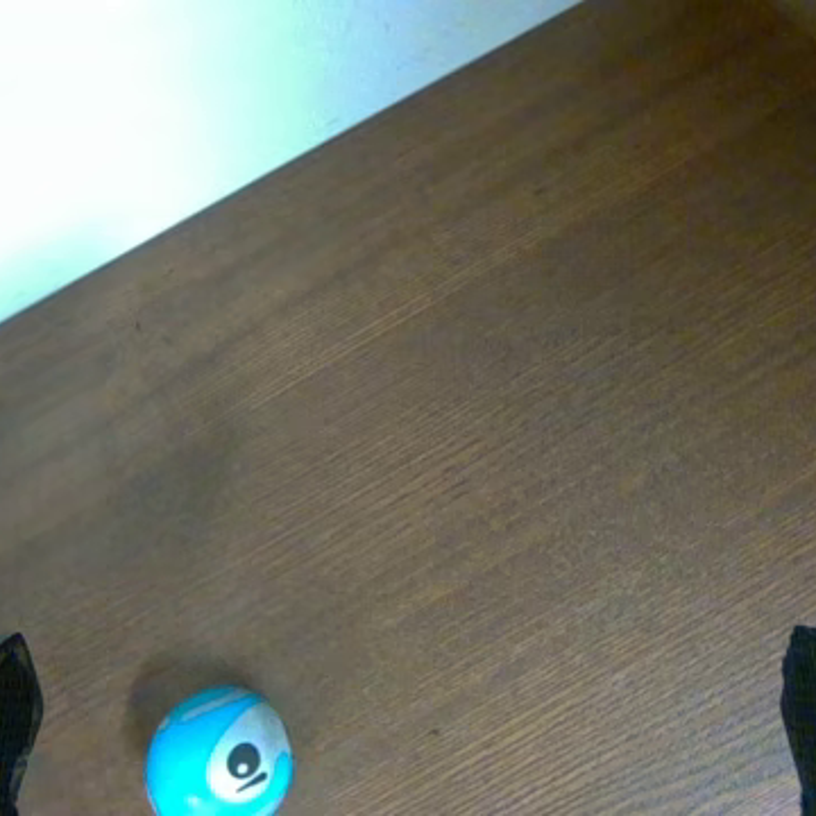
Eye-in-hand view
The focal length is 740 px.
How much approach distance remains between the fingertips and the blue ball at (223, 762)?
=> 126 mm.
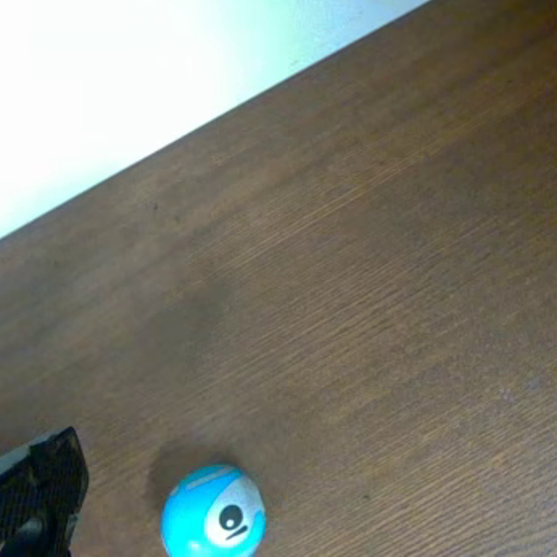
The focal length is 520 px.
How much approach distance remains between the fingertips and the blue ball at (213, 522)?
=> 125 mm.
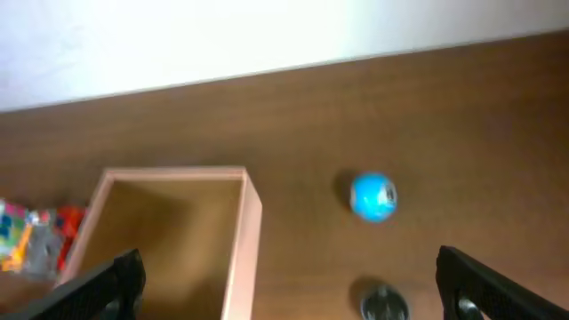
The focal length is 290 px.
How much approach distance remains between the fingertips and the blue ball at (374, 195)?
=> 233 mm.
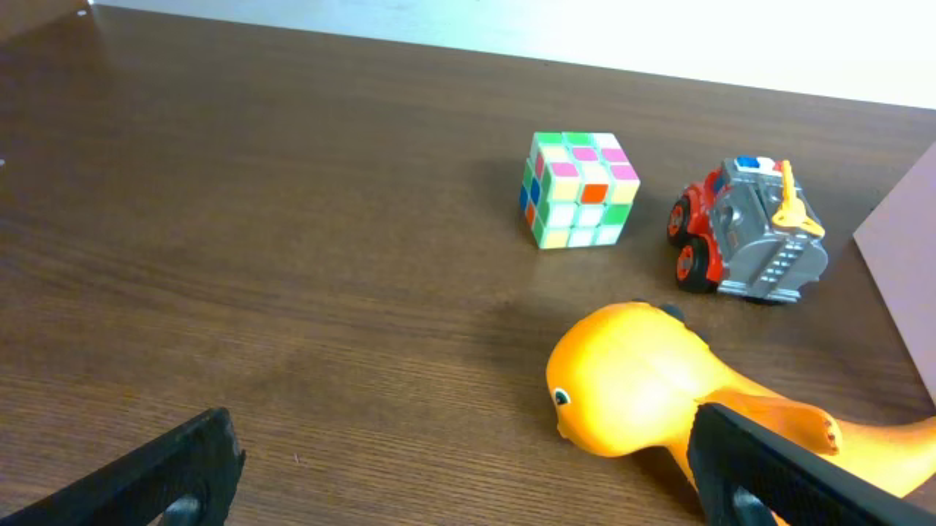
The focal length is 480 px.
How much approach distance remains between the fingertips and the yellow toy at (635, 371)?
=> 83 mm.
